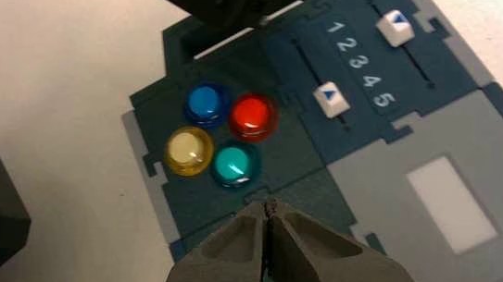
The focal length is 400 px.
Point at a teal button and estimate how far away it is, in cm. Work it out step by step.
Pixel: (232, 162)
Edge pixels: (214, 165), (250, 165)
Size in pixels = 250 − 214 = 36 px
Actual size ≈ 2.2 cm
Depth = focal length × actual size ÷ size in pixels = 400 × 2.2 ÷ 36 = 24.4 cm
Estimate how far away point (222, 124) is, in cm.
26.2
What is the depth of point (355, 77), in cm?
24.8
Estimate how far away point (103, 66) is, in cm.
40.4
